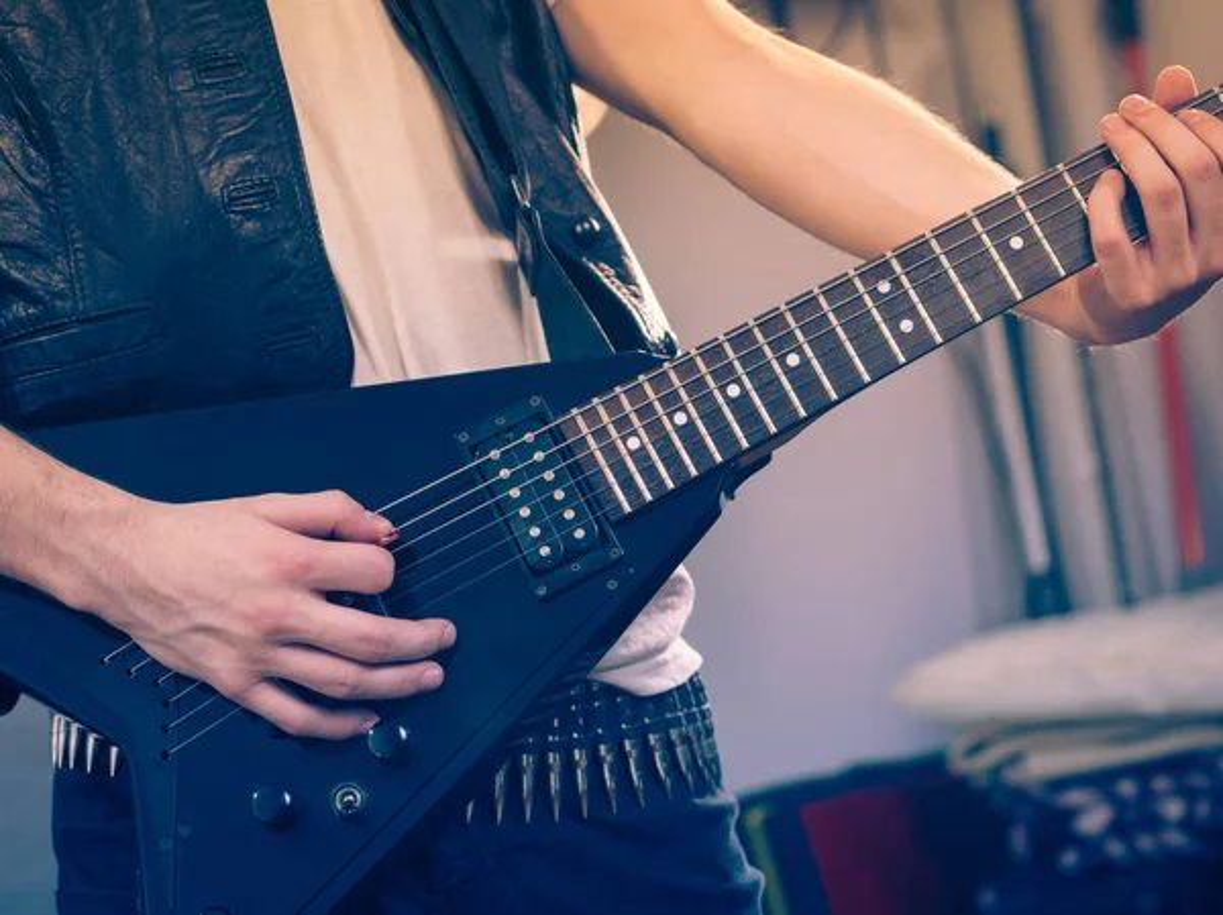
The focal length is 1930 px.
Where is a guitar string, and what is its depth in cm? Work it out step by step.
Position in the image: (802, 384)
Opposite edges: (166, 677), (1217, 90)
Apparent span = sqrt((1217 - 166)^2 + (677 - 90)^2) = 1204 px
Real span ≈ 57.3 cm
Depth = focal length * real span / apparent span = 1930 * 57.3 / 1204 = 91.9 cm
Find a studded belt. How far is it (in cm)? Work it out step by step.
Position in the image: (547, 748)
Opposite edges: (51, 755), (712, 748)
Apparent span = sqrt((712 - 51)^2 + (755 - 748)^2) = 661 px
Real span ≈ 30.4 cm
Depth = focal length * real span / apparent span = 1930 * 30.4 / 661 = 88.8 cm
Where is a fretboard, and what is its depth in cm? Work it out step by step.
Position in the image: (842, 339)
Opposite edges: (586, 473), (1221, 113)
Apparent span = sqrt((1221 - 586)^2 + (473 - 113)^2) = 730 px
Real span ≈ 34.0 cm
Depth = focal length * real span / apparent span = 1930 * 34.0 / 730 = 89.9 cm
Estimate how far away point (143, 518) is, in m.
0.837
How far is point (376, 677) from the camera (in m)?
0.829
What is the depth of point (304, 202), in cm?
93.4
